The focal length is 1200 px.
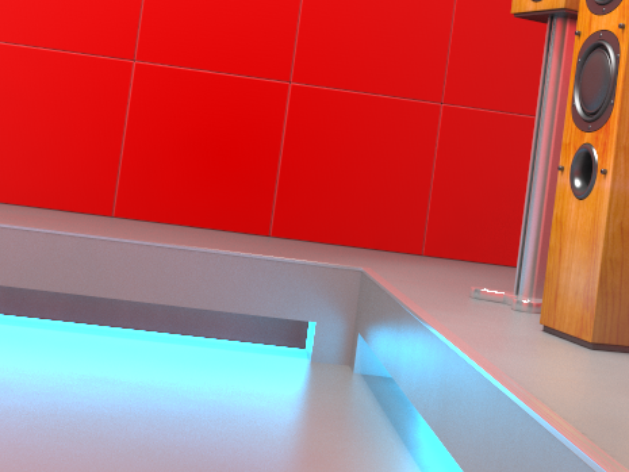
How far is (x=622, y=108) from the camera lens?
6.52ft

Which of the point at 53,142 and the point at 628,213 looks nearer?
the point at 628,213

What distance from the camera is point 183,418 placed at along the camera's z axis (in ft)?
7.45

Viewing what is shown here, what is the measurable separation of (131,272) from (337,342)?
549 mm

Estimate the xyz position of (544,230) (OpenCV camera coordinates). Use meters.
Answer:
(0.50, -0.01, 2.60)

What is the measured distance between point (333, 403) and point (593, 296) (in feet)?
2.49

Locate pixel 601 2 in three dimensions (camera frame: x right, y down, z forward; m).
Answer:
(0.51, -0.41, 2.08)

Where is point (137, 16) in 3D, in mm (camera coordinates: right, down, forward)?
(-563, -696, 3791)

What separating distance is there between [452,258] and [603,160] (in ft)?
6.25

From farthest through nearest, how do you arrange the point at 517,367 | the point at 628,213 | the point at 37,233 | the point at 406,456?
the point at 37,233
the point at 406,456
the point at 628,213
the point at 517,367

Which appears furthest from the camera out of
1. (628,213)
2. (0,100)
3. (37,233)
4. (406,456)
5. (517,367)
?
(0,100)

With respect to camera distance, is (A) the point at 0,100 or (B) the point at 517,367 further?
(A) the point at 0,100

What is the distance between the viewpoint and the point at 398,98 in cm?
387

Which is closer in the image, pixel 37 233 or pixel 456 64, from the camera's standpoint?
pixel 37 233

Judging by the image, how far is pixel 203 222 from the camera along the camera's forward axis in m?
3.85

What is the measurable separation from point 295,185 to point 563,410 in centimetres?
250

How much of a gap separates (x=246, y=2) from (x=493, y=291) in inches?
62.1

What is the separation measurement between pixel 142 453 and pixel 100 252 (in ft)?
3.71

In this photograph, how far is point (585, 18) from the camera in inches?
84.4

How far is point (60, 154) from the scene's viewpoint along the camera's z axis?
3.80 meters

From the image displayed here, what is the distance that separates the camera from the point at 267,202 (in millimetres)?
3860

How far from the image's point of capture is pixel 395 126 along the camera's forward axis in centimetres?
387

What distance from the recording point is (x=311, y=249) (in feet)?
11.6
